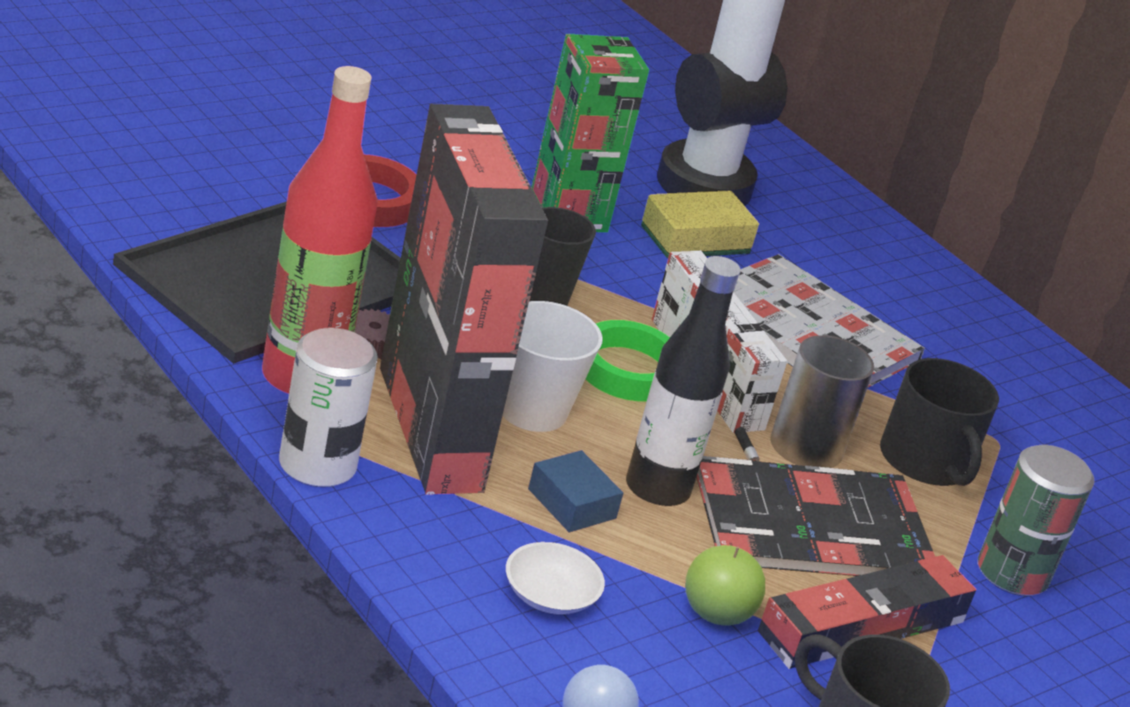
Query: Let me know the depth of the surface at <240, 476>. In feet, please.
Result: 9.7 feet.
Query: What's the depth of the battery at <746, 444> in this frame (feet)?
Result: 6.1 feet.
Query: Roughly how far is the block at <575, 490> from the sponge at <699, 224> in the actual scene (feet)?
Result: 1.6 feet.
